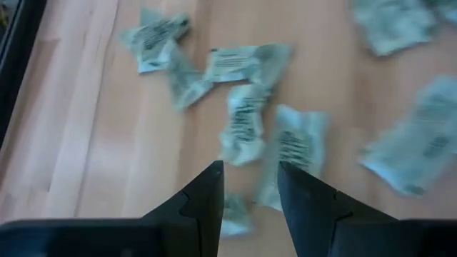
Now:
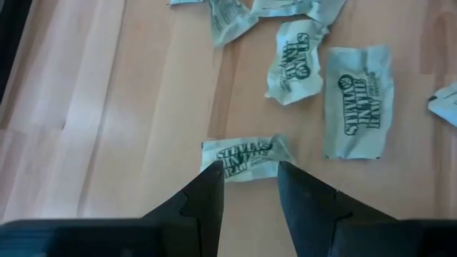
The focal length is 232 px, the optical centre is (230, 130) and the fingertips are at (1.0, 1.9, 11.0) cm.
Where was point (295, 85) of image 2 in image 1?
[244, 146]
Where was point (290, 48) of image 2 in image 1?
[238, 111]
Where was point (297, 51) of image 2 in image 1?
[244, 113]
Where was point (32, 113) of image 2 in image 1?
[22, 175]
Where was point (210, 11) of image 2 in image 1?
[170, 79]
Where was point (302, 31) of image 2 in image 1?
[247, 95]
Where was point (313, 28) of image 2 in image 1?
[256, 92]
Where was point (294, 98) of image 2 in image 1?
[243, 159]
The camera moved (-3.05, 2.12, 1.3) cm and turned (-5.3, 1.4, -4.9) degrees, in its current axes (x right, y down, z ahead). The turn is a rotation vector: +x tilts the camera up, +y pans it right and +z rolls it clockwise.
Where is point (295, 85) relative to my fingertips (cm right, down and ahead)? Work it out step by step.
Same point in image 1: (244, 146)
Lens distortion: small
Without the rotation = (244, 146) rotated by (5.3, -1.4, 4.9) degrees = (238, 125)
Disparity in x = 238 − 295 = -57 px
Pixels from centre = 238 − 230 = 8 px
Depth = (focal length × move right − pixels from centre × move ahead) / disparity = (232 × (-3.05) − 8 × 1.3) / (-57) = (-707.6 − 10.4) / (-57) = -718 / (-57) = 12.6 cm
Right of the camera = (x − centre x) × depth / focal length = (295 − 230) × 12.6 / 232 = 3.5 cm
Down from the camera = (y − centre y) × depth / focal length = (85 − 130) × 12.6 / 232 = -2.4 cm
From the fingertips = (right, down, depth) − fingertips = (3.5, -2.4, 12.6) − (1.0, 1.9, 11.0) = (2.5, -4.3, 1.6) cm
Between the fingers? no
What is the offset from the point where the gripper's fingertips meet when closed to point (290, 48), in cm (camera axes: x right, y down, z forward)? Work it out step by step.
Same point in image 1: (238, 111)
Lens distortion: small
Without the rotation = (238, 111) rotated by (5.3, -1.4, 4.9) degrees = (235, 90)
Disparity in x = 235 − 290 = -55 px
Pixels from centre = 235 − 230 = 5 px
Depth = (focal length × move right − pixels from centre × move ahead) / disparity = (232 × (-3.05) − 5 × 1.3) / (-55) = (-707.6 − 6.5) / (-55) = -714.1 / (-55) = 13.0 cm
Right of the camera = (x − centre x) × depth / focal length = (290 − 230) × 13.0 / 232 = 3.4 cm
Down from the camera = (y − centre y) × depth / focal length = (48 − 130) × 13.0 / 232 = -4.6 cm
From the fingertips = (right, down, depth) − fingertips = (3.4, -4.6, 13.0) − (1.0, 1.9, 11.0) = (2.4, -6.5, 2.0) cm
Between the fingers? no
